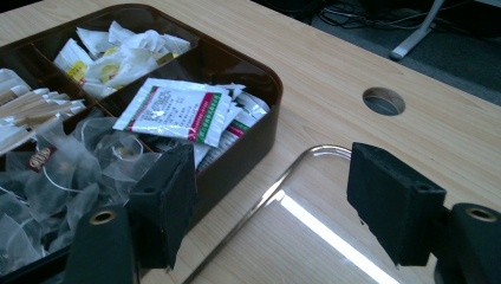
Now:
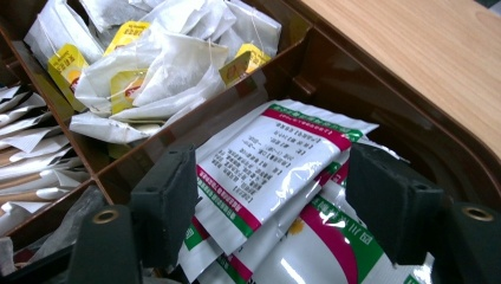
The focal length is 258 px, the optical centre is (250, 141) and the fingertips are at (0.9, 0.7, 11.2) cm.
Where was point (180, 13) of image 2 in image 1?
[136, 41]
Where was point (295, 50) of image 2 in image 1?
[194, 50]
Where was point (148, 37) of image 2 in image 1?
[120, 50]
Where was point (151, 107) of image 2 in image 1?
[122, 78]
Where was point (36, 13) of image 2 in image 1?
[58, 51]
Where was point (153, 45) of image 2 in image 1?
[122, 54]
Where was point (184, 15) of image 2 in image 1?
[138, 42]
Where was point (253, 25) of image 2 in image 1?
[175, 44]
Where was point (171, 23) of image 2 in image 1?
[131, 45]
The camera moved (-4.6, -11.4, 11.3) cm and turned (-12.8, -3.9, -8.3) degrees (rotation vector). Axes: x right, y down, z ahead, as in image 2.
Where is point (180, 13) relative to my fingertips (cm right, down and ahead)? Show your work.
In image 1: (136, 41)
Lens distortion: small
Corrected for the turn = (136, 41) rotated by (12.8, 3.9, 8.3) degrees = (165, -45)
Disparity in y = -45 − 13 = -58 px
Pixels from centre = -45 − 141 = -186 px
Depth = (focal length × move down − pixels from centre × move ahead) / disparity = (258 × (-11.4) − (-186) × 11.3) / (-58) = (-2941.2 − (-2101.8)) / (-58) = -839.4 / (-58) = 14.5 cm
Right of the camera = (x − centre x) × depth / focal length = (180 − 250) × 14.5 / 258 = -3.9 cm
Down from the camera = (y − centre y) × depth / focal length = (13 − 141) × 14.5 / 258 = -7.2 cm
Offset = (right, down, depth) − fingertips = (-3.9, -7.2, 14.5) − (0.9, 0.7, 11.2) = (-4.8, -7.9, 3.3) cm
Between the fingers? no
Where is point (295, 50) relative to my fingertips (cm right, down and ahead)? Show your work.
In image 1: (194, 50)
Lens distortion: small
Corrected for the turn = (194, 50) rotated by (12.8, 3.9, 8.3) degrees = (226, -27)
Disparity in y = -27 − 50 = -77 px
Pixels from centre = -27 − 141 = -168 px
Depth = (focal length × move down − pixels from centre × move ahead) / disparity = (258 × (-11.4) − (-168) × 11.3) / (-77) = (-2941.2 − (-1898.4)) / (-77) = -1042.8 / (-77) = 13.5 cm
Right of the camera = (x − centre x) × depth / focal length = (295 − 250) × 13.5 / 258 = 2.4 cm
Down from the camera = (y − centre y) × depth / focal length = (50 − 141) × 13.5 / 258 = -4.8 cm
Offset = (right, down, depth) − fingertips = (2.4, -4.8, 13.5) − (0.9, 0.7, 11.2) = (1.5, -5.5, 2.3) cm
Between the fingers? no
